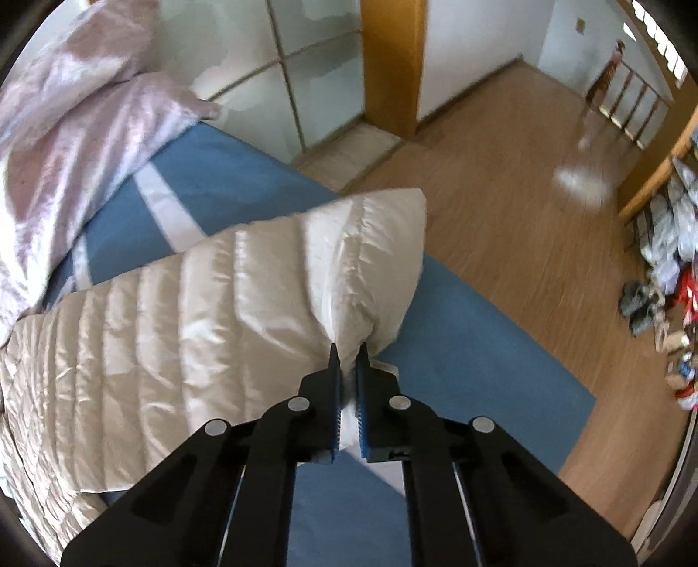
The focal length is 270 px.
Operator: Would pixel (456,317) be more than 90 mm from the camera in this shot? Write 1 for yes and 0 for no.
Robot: 1
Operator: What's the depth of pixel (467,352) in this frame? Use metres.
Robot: 0.151 m
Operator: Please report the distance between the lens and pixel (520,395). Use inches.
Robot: 5.3 in
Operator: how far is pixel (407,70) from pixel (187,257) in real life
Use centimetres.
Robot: 121.2 cm
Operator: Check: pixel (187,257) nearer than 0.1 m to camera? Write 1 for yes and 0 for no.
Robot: 0
